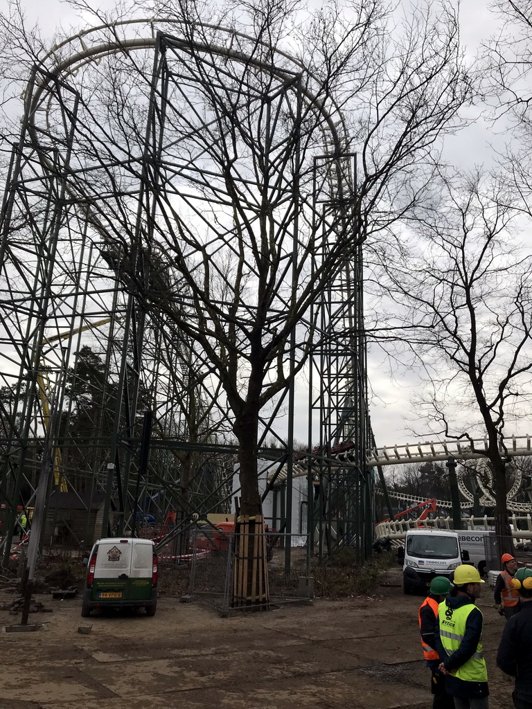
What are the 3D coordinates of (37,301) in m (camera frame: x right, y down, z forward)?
(-6.70, -1.56, 17.98)

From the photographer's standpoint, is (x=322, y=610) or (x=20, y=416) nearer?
(x=322, y=610)

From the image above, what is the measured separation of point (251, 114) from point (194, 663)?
1069 cm

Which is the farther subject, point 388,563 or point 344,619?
point 388,563

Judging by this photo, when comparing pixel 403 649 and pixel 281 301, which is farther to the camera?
pixel 281 301

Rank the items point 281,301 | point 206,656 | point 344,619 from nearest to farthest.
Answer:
1. point 206,656
2. point 344,619
3. point 281,301

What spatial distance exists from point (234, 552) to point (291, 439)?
144 inches

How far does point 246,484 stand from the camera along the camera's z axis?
1338 cm

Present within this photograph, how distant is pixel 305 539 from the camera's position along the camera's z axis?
120 feet

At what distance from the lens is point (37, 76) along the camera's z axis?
15508mm

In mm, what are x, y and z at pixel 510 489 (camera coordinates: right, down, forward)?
(16443, 9073, 41250)

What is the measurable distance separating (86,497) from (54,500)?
1.96 m

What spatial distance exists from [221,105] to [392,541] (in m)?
28.6

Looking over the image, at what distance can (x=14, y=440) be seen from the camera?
643 inches

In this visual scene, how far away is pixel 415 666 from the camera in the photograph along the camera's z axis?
27.5 feet

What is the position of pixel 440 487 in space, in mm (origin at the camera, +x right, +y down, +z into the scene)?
(22075, 16830, 77312)

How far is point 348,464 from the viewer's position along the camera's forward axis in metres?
22.1

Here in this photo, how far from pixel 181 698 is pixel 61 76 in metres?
15.0

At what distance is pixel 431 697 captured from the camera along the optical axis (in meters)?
6.87

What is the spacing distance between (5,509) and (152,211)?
10347mm

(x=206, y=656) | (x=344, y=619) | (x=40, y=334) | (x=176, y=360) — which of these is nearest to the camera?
(x=206, y=656)

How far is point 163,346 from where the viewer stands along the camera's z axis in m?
26.6

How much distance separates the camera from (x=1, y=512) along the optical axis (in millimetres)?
30641
